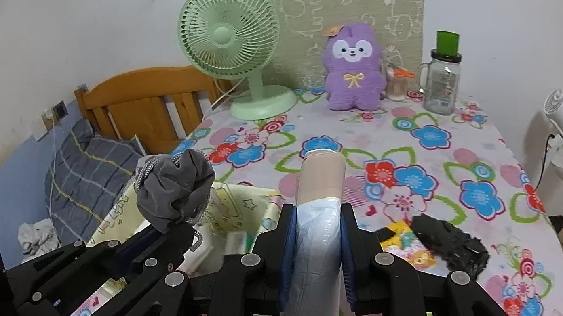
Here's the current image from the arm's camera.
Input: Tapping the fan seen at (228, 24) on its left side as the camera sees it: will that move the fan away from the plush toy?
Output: no
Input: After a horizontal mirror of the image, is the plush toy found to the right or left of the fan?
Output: left
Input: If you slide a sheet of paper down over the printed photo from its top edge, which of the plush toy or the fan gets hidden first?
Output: the fan
